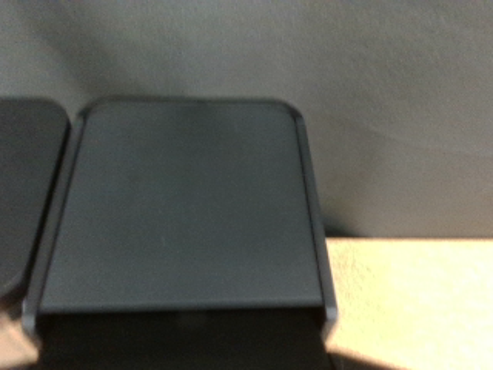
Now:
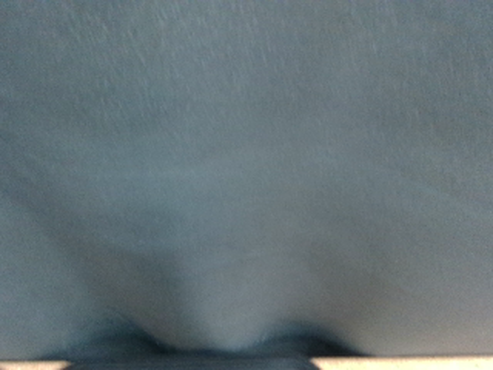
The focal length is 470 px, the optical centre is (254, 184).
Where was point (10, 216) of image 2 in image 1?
[48, 64]
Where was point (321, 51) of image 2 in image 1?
out of view
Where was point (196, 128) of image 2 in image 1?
out of view
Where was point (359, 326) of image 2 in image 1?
[353, 196]
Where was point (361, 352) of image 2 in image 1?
[358, 233]
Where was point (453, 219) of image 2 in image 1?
[415, 33]
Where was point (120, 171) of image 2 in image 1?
out of view
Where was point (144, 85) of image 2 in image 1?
out of view
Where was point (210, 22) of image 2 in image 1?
out of view
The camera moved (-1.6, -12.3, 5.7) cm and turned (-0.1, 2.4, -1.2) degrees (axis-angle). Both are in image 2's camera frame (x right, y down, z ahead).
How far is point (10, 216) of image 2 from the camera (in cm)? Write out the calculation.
Same point in image 1: (48, 64)
Lens distortion: small
Without the rotation = (48, 64) rotated by (0.1, -2.4, 1.2) degrees = (27, 56)
Disparity in y = 56 − 216 = -160 px
Pixels from centre = 56 − 184 = -128 px
Depth = (focal length × move down − pixels from centre × move ahead) ÷ disparity = (470 × (-12.3) − (-128) × 5.7) ÷ (-160) = (-5781 − (-729.6)) ÷ (-160) = -5051.4 ÷ (-160) = 31.6 cm
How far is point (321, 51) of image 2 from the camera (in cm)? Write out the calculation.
Same point in image 1: out of view, so can't triangulate
Depth by eye ≈ 19.2 cm
